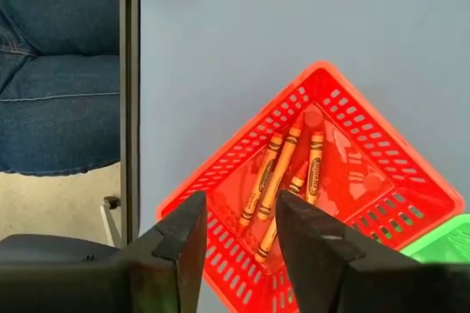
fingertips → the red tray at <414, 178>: 0.122 metres
